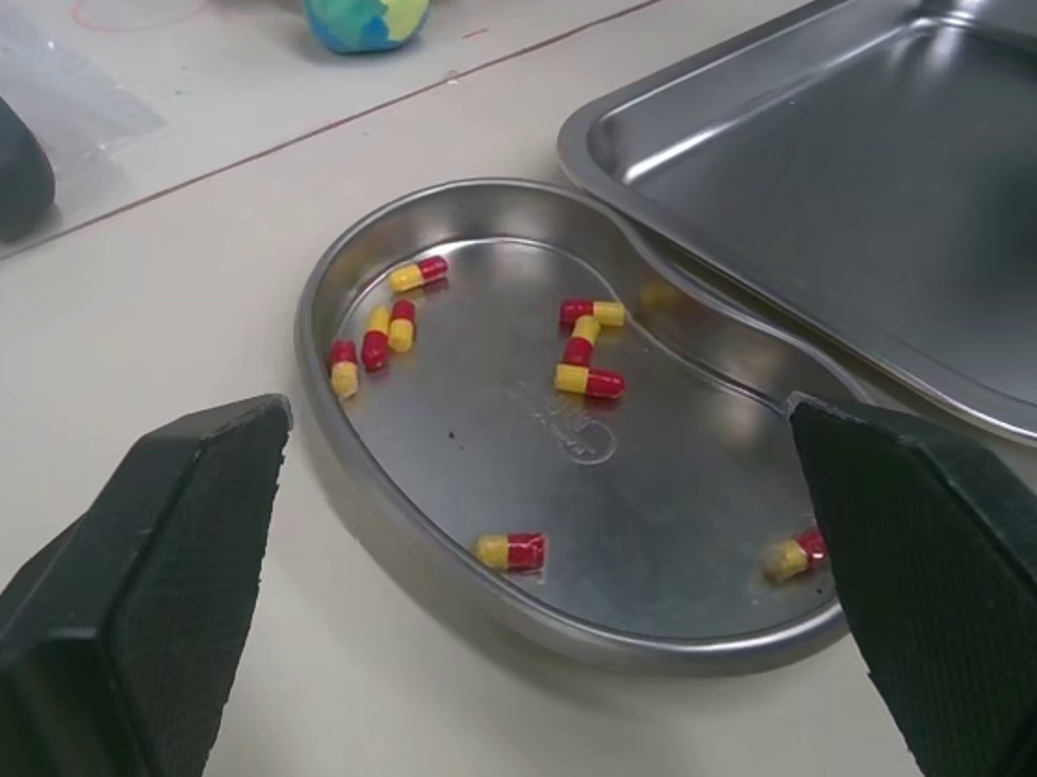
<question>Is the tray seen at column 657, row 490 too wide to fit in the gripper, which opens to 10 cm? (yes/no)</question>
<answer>yes</answer>
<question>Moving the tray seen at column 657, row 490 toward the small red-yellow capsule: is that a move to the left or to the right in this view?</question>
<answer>left</answer>
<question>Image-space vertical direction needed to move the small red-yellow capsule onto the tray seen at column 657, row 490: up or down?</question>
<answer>down</answer>
